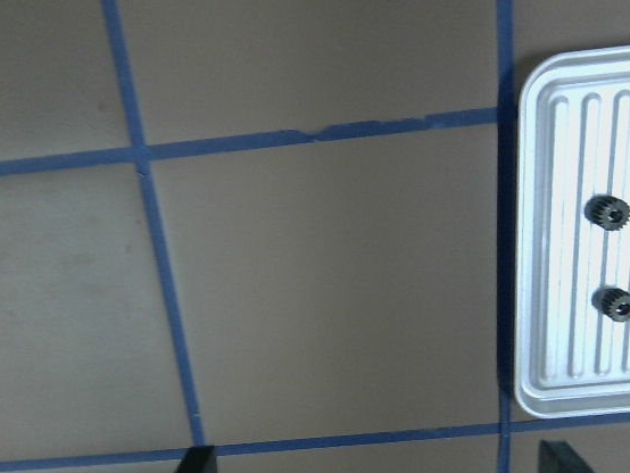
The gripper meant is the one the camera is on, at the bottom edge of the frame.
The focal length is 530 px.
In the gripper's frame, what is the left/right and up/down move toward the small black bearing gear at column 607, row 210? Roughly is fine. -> The sideways and vertical offset from the gripper's axis to the small black bearing gear at column 607, row 210 is 17 centimetres to the right and 7 centimetres up.
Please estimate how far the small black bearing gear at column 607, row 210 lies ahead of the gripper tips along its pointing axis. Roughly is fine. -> Approximately 20 centimetres.
